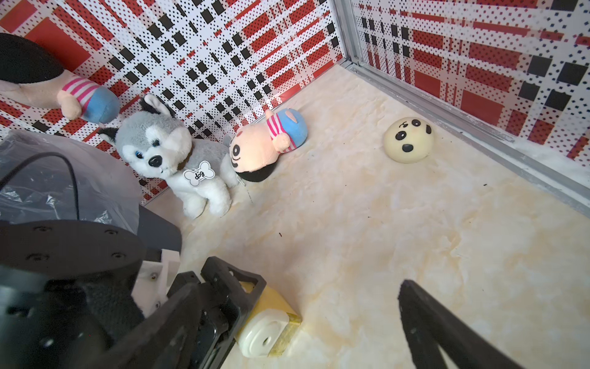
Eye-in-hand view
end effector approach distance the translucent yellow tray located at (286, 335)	8.1 centimeters
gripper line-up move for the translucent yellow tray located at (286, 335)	Left: 1.4 centimeters, down: 17.6 centimeters
